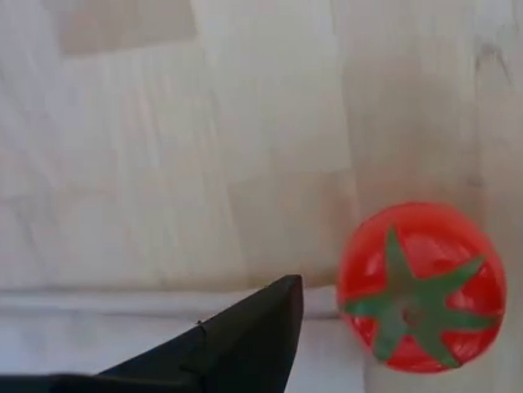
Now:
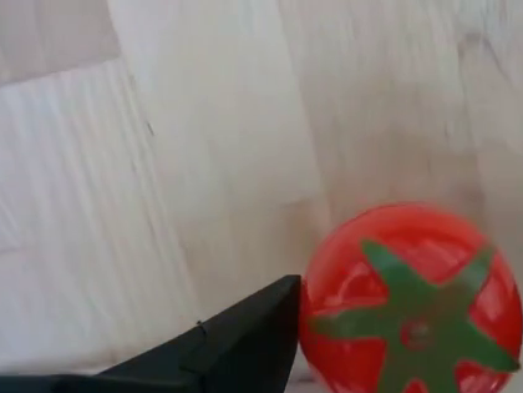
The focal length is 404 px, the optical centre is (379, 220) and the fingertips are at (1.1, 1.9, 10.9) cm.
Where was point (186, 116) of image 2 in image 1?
[245, 92]
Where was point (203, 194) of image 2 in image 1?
[252, 158]
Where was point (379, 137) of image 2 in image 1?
[403, 127]
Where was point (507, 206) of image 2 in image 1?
[503, 195]
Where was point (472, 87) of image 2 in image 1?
[483, 94]
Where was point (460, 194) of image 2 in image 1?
[465, 181]
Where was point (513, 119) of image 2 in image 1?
[514, 122]
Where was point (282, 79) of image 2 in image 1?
[327, 68]
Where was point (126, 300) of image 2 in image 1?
[180, 241]
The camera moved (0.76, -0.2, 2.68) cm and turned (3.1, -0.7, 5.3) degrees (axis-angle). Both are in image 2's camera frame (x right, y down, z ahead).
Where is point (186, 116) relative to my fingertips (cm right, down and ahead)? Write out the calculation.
Match in image 1: (245, 92)
Lens distortion: small
Corrected for the turn = (245, 92) rotated by (-3.1, 0.7, -5.3) degrees = (242, 128)
Disparity in x = 242 − 186 = 56 px
Pixels from centre = 242 − 379 = -137 px
Depth = (focal length × move right − pixels from centre × move ahead) / disparity = (404 × 0.76 − (-137) × 2.68) / 56 = (307.04 − (-367.16)) / 56 = 674.2 / 56 = 12.0 cm
Right of the camera = (x − centre x) × depth / focal length = (186 − 379) × 12.0 / 404 = -5.7 cm
Down from the camera = (y − centre y) × depth / focal length = (116 − 220) × 12.0 / 404 = -3.1 cm
From the fingertips = (right, down, depth) − fingertips = (-5.7, -3.1, 12.0) − (1.1, 1.9, 10.9) = (-6.8, -5.0, 1.1) cm
Between the fingers? no
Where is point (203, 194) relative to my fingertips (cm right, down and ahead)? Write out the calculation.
Match in image 1: (252, 158)
Lens distortion: small
Corrected for the turn = (252, 158) rotated by (-3.1, 0.7, -5.3) degrees = (254, 192)
Disparity in x = 254 − 203 = 51 px
Pixels from centre = 254 − 379 = -125 px
Depth = (focal length × move right − pixels from centre × move ahead) / disparity = (404 × 0.76 − (-125) × 2.68) / 51 = (307.04 − (-335)) / 51 = 642.04 / 51 = 12.6 cm
Right of the camera = (x − centre x) × depth / focal length = (203 − 379) × 12.6 / 404 = -5.5 cm
Down from the camera = (y − centre y) × depth / focal length = (194 − 220) × 12.6 / 404 = -0.8 cm
From the fingertips = (right, down, depth) − fingertips = (-5.5, -0.8, 12.6) − (1.1, 1.9, 10.9) = (-6.6, -2.7, 1.7) cm
Between the fingers? no
